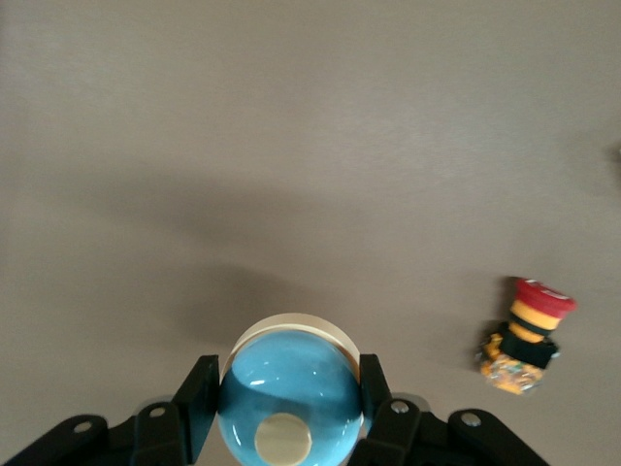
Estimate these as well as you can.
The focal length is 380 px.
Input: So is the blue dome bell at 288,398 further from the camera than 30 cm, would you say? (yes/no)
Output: no
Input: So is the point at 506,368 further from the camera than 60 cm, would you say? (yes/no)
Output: no
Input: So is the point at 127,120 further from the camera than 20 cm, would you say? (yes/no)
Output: yes
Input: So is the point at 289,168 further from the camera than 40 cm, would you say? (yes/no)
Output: no
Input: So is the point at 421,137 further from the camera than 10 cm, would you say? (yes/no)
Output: yes
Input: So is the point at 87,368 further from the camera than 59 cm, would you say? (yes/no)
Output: no
